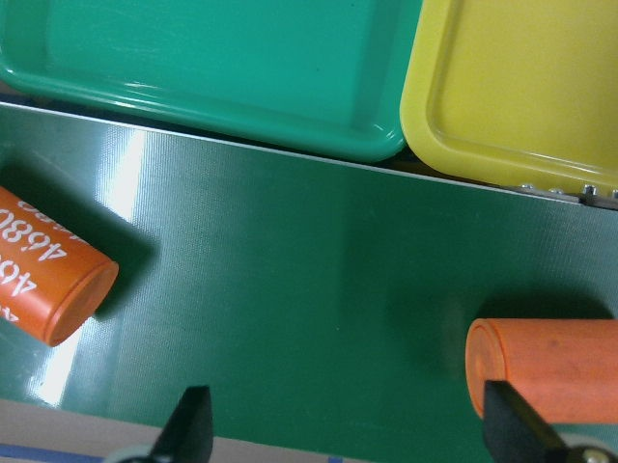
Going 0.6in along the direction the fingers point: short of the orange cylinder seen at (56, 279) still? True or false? true
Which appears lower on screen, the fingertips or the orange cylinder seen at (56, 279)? the fingertips
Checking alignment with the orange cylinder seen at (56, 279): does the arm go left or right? left
